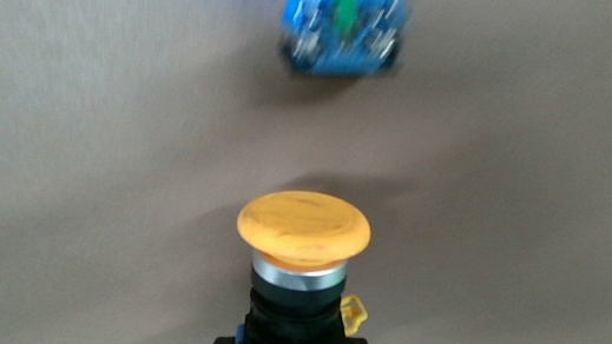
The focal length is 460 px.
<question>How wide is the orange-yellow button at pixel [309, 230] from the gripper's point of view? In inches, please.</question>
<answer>About 1.6 inches</answer>
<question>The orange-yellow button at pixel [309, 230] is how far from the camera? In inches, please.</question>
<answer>About 5.2 inches</answer>
